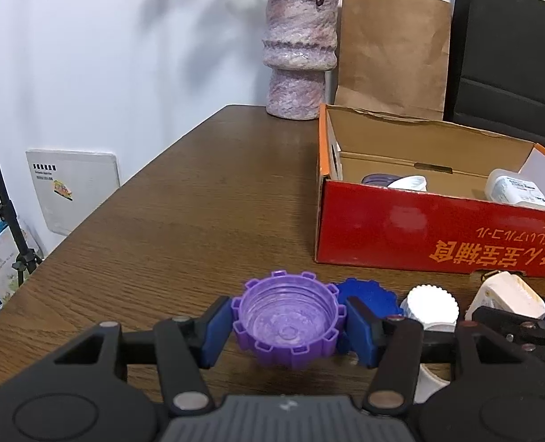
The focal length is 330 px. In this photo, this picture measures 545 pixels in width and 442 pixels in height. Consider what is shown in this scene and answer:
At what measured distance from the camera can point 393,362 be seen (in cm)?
7.4

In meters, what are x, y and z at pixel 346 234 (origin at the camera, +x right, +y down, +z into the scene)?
(0.053, 0.010, 0.234)

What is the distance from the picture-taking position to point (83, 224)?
0.292 meters

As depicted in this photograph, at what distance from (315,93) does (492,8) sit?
378 millimetres

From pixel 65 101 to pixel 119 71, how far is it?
0.751 ft

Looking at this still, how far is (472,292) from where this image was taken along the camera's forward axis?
0.739 ft

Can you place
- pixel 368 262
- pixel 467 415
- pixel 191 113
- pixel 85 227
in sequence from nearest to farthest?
pixel 467 415 < pixel 368 262 < pixel 85 227 < pixel 191 113

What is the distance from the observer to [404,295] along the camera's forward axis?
22.7cm

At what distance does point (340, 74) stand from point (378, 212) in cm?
46.9

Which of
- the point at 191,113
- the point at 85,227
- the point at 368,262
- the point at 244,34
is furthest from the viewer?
the point at 191,113

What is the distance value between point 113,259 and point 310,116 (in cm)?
45.5

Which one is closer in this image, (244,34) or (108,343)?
(108,343)

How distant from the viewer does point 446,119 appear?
55.4 centimetres

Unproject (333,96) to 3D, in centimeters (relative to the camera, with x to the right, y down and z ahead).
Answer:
(12.4, -25.6, 64.4)

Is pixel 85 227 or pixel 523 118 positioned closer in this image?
pixel 85 227

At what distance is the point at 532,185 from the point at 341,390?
1.083ft

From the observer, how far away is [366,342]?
104 mm

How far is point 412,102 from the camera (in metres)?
0.554

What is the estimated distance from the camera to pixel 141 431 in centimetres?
4.8

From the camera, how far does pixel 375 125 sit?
0.413 metres

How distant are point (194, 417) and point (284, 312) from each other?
99mm

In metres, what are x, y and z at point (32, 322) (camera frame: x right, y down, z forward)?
(-0.175, 0.072, 0.188)

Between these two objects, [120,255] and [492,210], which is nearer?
[492,210]
